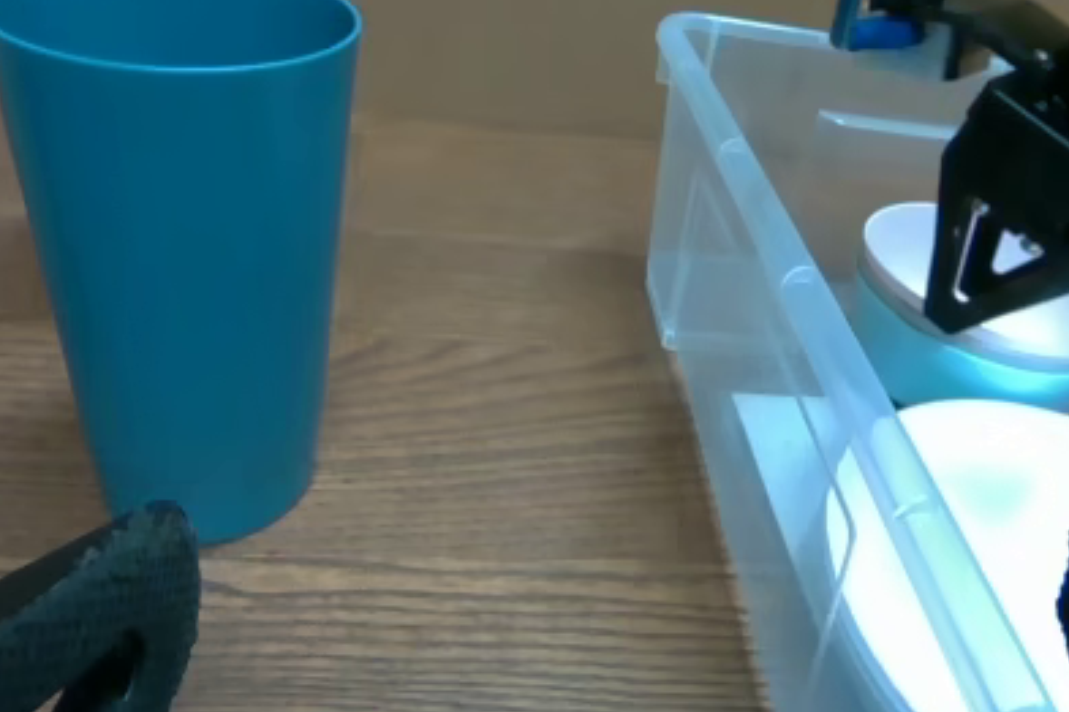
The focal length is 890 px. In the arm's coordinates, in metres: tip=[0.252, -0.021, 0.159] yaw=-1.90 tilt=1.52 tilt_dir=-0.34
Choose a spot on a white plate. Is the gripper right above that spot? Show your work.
White plate: pixel (1034, 474)
Spot straight below the gripper: below the picture
Error right in the picture ≈ 0.186 m
Error up in the picture ≈ 0.188 m
Picture right, in the arm's axes = (cos(yaw), sin(yaw)) = (cos(-1.90), sin(-1.90)) = (-0.323, -0.946)
Picture up, in the arm's axes = (-sin(yaw), cos(yaw)) = (0.946, -0.323)
Move = error right * picture right + error up * picture up = 0.186 * (-0.323, -0.946) + 0.188 * (0.946, -0.323) = (0.118, -0.237) m
Target = tip + move = (0.252, -0.021) + (0.118, -0.237) = (0.370, -0.258) m
Distance to move = sqrt(0.118^2 + (-0.237)^2) = 0.265 m
Lined up (within 0.02 m)? 0.265 >= 0.02, so no
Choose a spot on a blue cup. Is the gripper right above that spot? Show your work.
Blue cup: pixel (172, 270)
Spot straight below the gripper: below the picture
Error right in the picture ≈ -0.107 m
Error up in the picture ≈ 0.125 m
Picture right, in the arm's axes = (cos(yaw), sin(yaw)) = (cos(-1.90), sin(-1.90)) = (-0.323, -0.946)
Picture up, in the arm's axes = (-sin(yaw), cos(yaw)) = (0.946, -0.323)
Move = error right * picture right + error up * picture up = -0.107 * (-0.323, -0.946) + 0.125 * (0.946, -0.323) = (0.153, 0.061) m
Target = tip + move = (0.252, -0.021) + (0.153, 0.061) = (0.405, 0.040) m
Distance to move = sqrt(0.153^2 + 0.061^2) = 0.165 m
Lined up (within 0.02 m)? 0.165 >= 0.02, so no
